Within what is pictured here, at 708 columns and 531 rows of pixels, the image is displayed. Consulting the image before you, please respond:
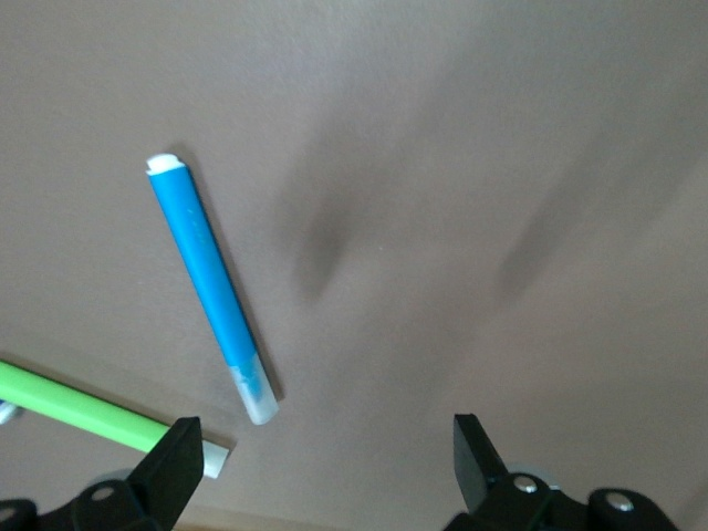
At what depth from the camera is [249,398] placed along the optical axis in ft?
0.684

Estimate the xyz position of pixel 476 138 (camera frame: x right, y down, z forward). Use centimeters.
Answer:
(4.8, -5.2, 17.3)

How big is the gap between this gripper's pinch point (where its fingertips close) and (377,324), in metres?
0.055

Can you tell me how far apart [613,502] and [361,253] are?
0.411 ft

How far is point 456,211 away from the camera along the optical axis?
18.3 centimetres

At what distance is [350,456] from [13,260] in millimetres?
190

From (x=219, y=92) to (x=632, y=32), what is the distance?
0.159m

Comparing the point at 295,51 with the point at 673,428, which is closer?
the point at 295,51

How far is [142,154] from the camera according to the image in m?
0.178

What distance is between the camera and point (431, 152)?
175 mm

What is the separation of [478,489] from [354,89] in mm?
145

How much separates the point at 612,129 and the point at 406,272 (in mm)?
101

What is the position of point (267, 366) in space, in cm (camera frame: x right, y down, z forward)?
(-4.4, 4.9, 21.2)

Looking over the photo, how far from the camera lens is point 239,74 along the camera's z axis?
166 millimetres

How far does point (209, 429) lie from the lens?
0.226 m

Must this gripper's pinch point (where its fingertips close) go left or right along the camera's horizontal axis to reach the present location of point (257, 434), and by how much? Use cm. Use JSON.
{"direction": "left", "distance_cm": 4.2}

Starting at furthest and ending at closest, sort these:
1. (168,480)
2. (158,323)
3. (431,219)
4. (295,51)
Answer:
(158,323), (431,219), (295,51), (168,480)

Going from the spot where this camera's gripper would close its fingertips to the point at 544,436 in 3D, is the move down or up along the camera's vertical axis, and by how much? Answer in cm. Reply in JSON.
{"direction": "down", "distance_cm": 2.9}

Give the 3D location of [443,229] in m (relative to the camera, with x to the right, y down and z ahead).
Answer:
(0.037, -0.016, 0.186)

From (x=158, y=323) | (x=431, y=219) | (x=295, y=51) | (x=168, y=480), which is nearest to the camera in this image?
(x=168, y=480)

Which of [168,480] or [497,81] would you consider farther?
[497,81]

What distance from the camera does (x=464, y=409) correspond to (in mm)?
218

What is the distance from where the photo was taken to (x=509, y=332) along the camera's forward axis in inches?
7.97

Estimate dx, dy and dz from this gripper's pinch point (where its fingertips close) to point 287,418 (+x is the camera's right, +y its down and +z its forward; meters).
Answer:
(-0.025, 0.019, 0.059)

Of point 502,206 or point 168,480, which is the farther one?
point 502,206

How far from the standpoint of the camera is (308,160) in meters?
0.177

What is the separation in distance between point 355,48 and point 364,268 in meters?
0.089
